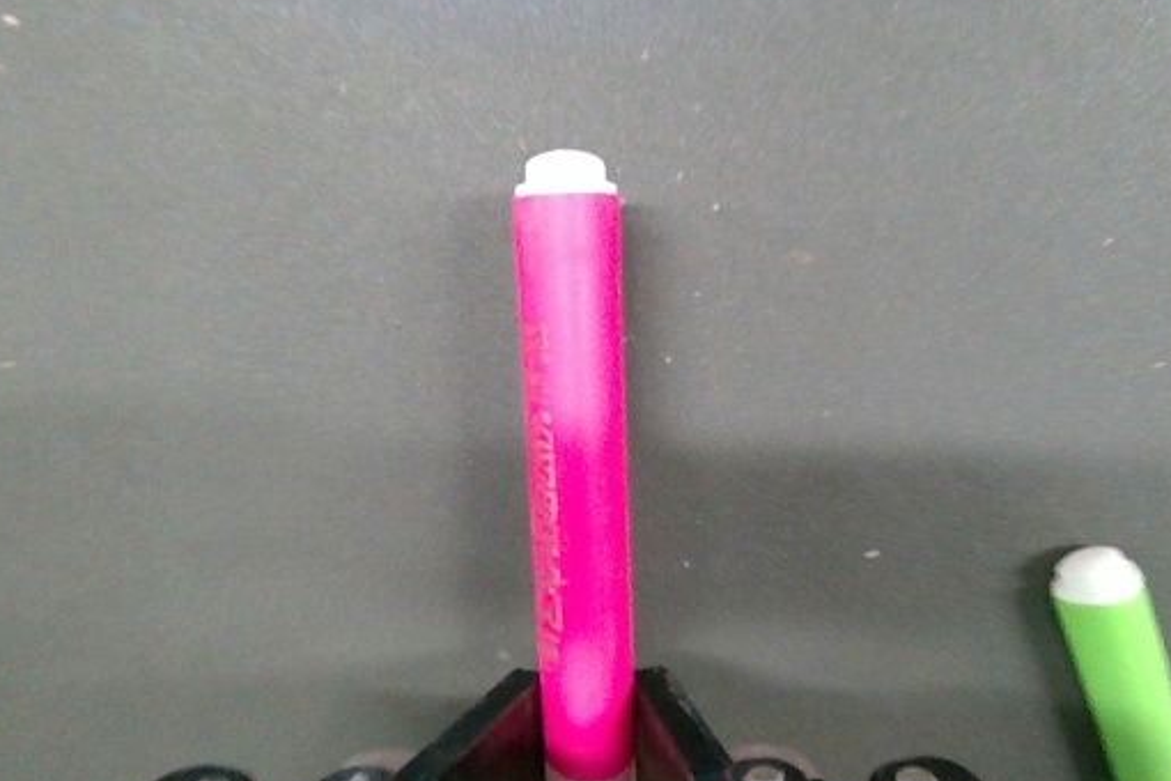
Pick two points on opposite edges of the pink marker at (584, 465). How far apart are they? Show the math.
True size ≈ 1.4 cm
Endpoints: (528, 467), (625, 465)
Size in the image = √((625 − 528)² + (467 − 465)²) = 97 px
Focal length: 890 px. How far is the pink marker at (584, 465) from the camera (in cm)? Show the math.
Distance from the camera = focal length × true size ÷ size in the image = 890 × 1.4 ÷ 97 = 12.8 cm
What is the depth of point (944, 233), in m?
0.157
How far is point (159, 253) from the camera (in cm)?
15.5
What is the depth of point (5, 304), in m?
0.156
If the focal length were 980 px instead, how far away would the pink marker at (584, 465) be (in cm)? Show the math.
Distance from the camera = focal length × true size ÷ size in the image = 980 × 1.4 ÷ 97 = 14.1 cm
